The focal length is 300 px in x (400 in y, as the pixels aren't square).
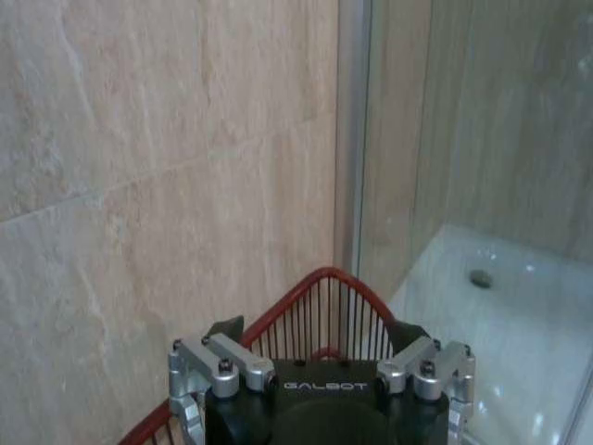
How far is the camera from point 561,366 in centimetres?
38.0

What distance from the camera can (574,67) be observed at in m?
0.318

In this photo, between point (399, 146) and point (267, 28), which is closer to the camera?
point (267, 28)

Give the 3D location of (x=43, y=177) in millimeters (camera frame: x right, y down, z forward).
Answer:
(-175, -24, 207)

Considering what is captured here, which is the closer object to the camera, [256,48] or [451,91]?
[256,48]

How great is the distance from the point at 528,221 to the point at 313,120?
29.1 centimetres

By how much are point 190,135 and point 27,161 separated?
118 mm

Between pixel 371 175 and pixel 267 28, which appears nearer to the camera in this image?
pixel 267 28

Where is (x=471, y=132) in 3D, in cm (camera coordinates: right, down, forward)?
(22.2, -8.9, 38.5)

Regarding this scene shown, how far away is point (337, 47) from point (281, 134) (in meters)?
0.139

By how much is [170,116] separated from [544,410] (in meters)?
0.534

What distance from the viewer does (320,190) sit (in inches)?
18.34

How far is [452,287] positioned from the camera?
1.462 feet

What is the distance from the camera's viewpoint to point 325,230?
49.9 centimetres

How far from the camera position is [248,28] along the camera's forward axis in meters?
0.308

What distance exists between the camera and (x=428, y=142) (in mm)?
419

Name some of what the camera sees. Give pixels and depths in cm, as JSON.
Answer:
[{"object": "hamper", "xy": [327, 275], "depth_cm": 46.8}]

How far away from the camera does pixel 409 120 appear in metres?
0.427
